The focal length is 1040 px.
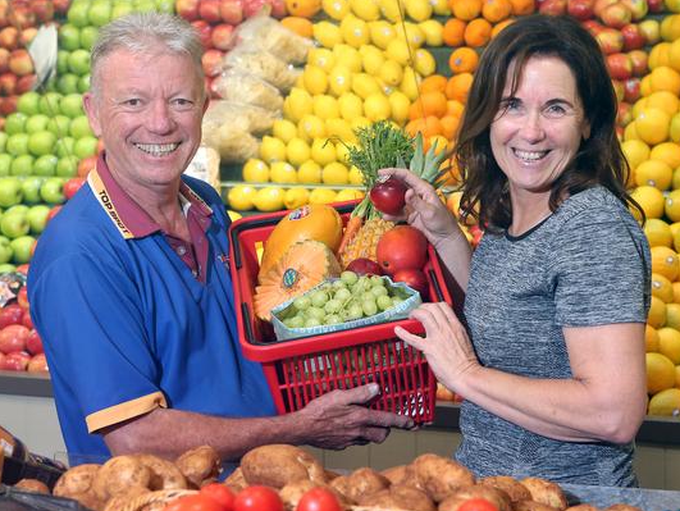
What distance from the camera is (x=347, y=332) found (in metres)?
2.38

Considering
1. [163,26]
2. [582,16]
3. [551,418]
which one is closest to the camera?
[551,418]

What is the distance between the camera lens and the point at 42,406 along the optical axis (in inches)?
172

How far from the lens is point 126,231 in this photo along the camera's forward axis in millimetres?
2592

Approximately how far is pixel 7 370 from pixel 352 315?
2505 millimetres

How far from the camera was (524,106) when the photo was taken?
2374mm

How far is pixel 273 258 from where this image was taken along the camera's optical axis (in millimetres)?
2844

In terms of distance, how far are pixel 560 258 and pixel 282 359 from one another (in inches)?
26.9

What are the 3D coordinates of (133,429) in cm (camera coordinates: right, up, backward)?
(-48, -40, -242)

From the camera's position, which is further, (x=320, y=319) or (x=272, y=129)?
(x=272, y=129)

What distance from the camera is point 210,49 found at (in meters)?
4.98

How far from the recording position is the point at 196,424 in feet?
8.06

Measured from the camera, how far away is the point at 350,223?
2.98 meters

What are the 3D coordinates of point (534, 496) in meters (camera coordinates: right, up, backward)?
(0.37, -0.46, -2.01)

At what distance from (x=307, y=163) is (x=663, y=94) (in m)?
1.54

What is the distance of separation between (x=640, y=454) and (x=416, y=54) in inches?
79.0

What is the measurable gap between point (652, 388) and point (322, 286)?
1844 millimetres

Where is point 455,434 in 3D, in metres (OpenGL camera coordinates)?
(0.44, -0.68, -3.95)

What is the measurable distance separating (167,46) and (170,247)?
1.69 ft

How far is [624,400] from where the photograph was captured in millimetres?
2144

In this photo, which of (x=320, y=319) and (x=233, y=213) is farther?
(x=233, y=213)

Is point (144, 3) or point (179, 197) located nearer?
point (179, 197)

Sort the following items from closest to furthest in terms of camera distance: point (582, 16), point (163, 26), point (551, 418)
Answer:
point (551, 418)
point (163, 26)
point (582, 16)
